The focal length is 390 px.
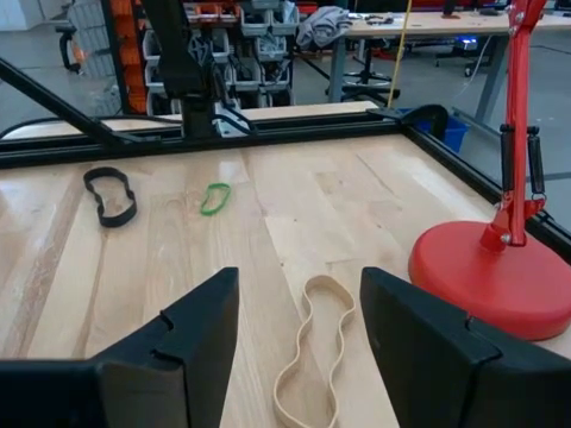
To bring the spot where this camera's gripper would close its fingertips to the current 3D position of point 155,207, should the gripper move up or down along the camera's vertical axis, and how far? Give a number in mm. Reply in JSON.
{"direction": "up", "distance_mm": 27}

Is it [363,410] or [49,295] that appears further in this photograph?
[49,295]

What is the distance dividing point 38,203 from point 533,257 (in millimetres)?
576

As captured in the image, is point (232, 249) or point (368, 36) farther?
point (368, 36)

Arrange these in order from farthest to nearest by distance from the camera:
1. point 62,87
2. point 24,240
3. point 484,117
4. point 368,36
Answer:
point 62,87 > point 484,117 > point 368,36 > point 24,240

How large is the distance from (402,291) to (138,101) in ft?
8.424

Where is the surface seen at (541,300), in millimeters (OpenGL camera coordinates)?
(218, -74, -338)

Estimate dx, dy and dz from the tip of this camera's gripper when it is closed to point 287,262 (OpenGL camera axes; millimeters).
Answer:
(-2, -32, -299)

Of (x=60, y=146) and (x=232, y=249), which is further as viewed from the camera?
(x=60, y=146)

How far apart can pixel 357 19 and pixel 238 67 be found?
0.792 m

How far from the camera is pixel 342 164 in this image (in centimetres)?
59.8

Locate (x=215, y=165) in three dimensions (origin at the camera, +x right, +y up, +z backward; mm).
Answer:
(-107, 74, -584)

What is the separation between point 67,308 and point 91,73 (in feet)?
8.387

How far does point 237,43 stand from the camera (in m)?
2.086

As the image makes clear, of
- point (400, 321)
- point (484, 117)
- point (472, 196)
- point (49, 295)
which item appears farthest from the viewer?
point (484, 117)

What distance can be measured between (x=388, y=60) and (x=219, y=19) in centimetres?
252.4

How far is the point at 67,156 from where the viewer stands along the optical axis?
1.895ft

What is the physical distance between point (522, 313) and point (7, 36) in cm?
647.3

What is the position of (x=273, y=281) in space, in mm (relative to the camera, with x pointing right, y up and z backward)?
(-13, -67, -384)

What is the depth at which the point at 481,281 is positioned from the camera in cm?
35.6

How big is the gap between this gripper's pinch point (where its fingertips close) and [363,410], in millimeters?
214

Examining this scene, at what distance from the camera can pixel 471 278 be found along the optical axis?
35.8cm

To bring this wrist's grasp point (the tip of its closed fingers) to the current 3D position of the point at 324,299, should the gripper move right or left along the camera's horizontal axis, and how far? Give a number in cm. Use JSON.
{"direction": "right", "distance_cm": 3.3}

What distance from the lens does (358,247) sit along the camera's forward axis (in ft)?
1.418

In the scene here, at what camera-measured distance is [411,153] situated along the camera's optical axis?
2.088 ft

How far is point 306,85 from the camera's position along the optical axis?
352.8 centimetres

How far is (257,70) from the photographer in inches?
83.47
